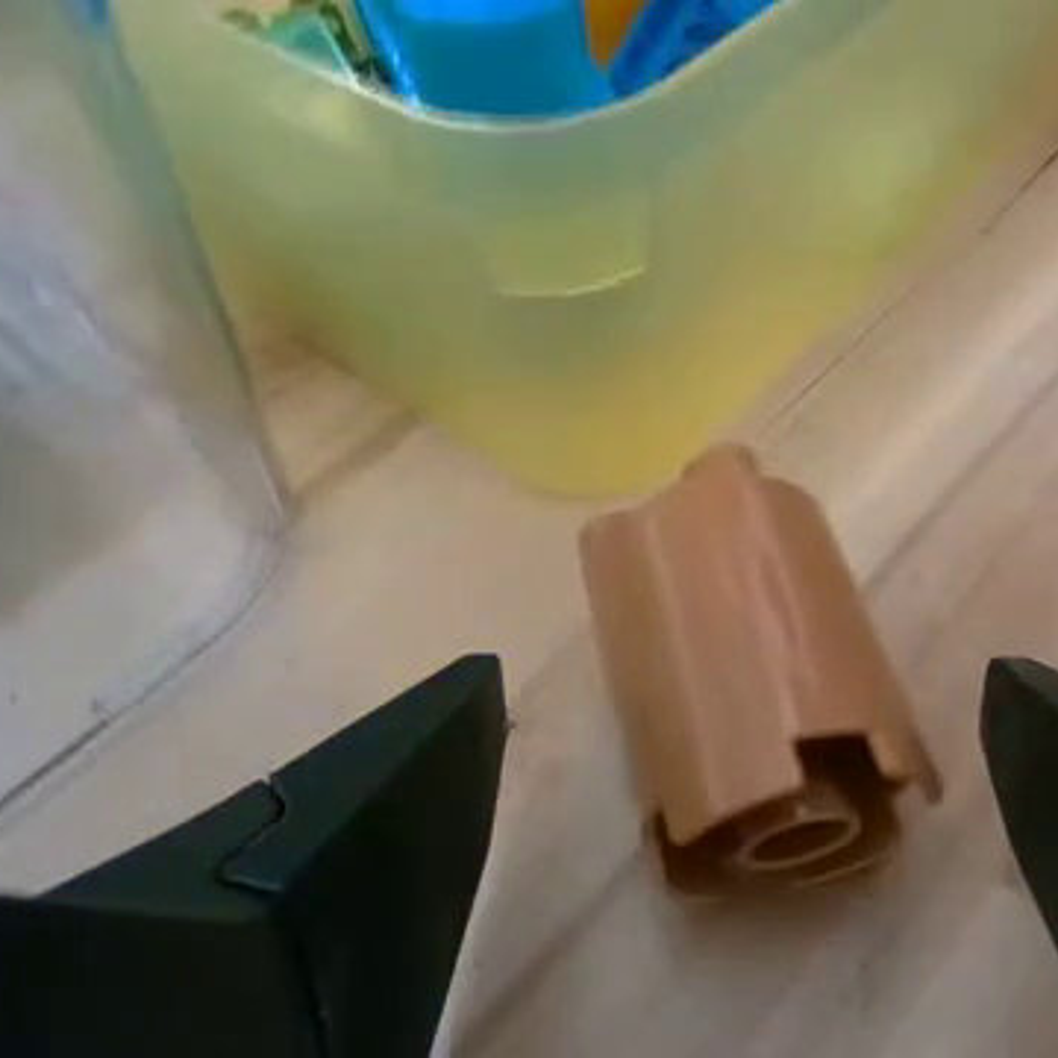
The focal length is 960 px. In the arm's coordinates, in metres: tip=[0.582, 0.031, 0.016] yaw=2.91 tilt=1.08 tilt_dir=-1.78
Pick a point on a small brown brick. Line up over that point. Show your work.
Small brown brick: pixel (747, 692)
Going straight down, the gripper lands at: (755, 705)
Gap right in the image ≈ -0.002 m
Gap up in the image ≈ -0.006 m
Image right, in the arm's axes = (cos(yaw), sin(yaw)) = (cos(2.91), sin(2.91)) = (-0.973, 0.230)
Image up, in the arm's axes = (-sin(yaw), cos(yaw)) = (-0.230, -0.973)
Move = gap right · image right + gap up · image up = -0.002 · (-0.973, 0.230) + (-0.006) · (-0.230, -0.973) = (0.003, 0.005) m
New position = tip + move = (0.582, 0.031) + (0.003, 0.005) = (0.585, 0.036) m
Distance to move = √(0.003² + 0.005²) = 0.006 m
Lined up to begin with (within 0.02 m)? 0.006 < 0.02, so yes
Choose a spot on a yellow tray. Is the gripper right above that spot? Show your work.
Yellow tray: pixel (574, 295)
Going straight down, the gripper lands at: (755, 705)
Gap right in the image ≈ -0.021 m
Gap up in the image ≈ 0.044 m
Image right, in the arm's axes = (cos(yaw), sin(yaw)) = (cos(2.91), sin(2.91)) = (-0.973, 0.230)
Image up, in the arm's axes = (-sin(yaw), cos(yaw)) = (-0.230, -0.973)
Move = gap right · image right + gap up · image up = -0.021 · (-0.973, 0.230) + 0.044 · (-0.230, -0.973) = (0.010, -0.048) m
New position = tip + move = (0.582, 0.031) + (0.010, -0.048) = (0.592, -0.017) m
Distance to move = √(0.010² + (-0.048)²) = 0.049 m
Lined up (within 0.02 m)? 0.049 ≥ 0.02, so no
